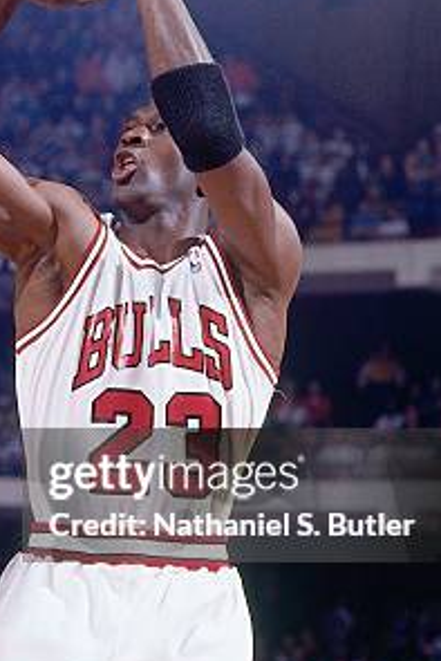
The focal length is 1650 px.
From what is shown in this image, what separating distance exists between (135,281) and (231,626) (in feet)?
2.92

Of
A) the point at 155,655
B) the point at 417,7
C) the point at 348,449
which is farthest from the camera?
the point at 417,7

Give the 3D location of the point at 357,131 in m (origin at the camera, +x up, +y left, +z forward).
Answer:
(2.68, -1.83, 22.24)

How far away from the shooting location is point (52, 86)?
2264 centimetres

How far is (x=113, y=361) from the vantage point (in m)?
4.02

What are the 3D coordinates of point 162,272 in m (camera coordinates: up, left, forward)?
(0.15, 0.15, 4.21)

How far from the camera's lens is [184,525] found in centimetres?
397

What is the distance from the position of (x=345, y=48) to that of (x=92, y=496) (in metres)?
19.3

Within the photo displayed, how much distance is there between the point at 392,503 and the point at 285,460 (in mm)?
1698

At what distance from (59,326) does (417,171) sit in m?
16.8

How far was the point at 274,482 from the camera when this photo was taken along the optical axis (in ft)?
55.9

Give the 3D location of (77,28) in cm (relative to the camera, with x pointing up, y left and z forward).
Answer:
(439, 208, 2380)

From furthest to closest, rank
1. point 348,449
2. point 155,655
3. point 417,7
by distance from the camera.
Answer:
point 417,7, point 348,449, point 155,655

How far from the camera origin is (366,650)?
17885mm

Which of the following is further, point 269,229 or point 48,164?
point 48,164

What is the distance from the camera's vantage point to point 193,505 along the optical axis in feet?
13.1

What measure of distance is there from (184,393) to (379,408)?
16120 mm

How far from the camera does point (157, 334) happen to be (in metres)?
4.05

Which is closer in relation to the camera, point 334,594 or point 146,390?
point 146,390

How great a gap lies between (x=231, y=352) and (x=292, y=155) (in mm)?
17209

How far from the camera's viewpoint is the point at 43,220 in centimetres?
411

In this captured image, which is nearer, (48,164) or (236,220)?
(236,220)

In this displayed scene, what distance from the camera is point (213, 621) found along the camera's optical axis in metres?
3.86
